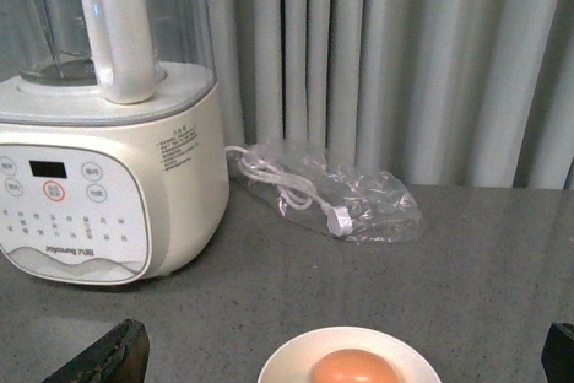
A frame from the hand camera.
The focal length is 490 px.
For alignment with the white bowl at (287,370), would you move the gripper left or right? Measured against the claw, the white bowl lies left.
Work out how far the egg at (352,378) is from the camera's viewpoint. Measured from the camera, the egg at (352,378) is 32.3 centimeters away.
need to line up on the white blender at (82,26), how much each way Lining up the fingers on the white blender means moving them 18.6 centimeters left and 1.2 centimeters up.
how far is the white bowl in front of gripper along the direction its pointing Measured along the approach axis, the fingertips are short of the white bowl by 16.5 centimeters.
State the up/down offset of the egg at (352,378) from the gripper's pointing line in the tool frame. Looking through the wrist camera, the vertical separation between the gripper's forward line and the egg at (352,378) is 17.9 centimeters down.
Relative to my gripper, is the egg at (352,378) on the left or the right? The side of the gripper that the egg at (352,378) is on is the right.
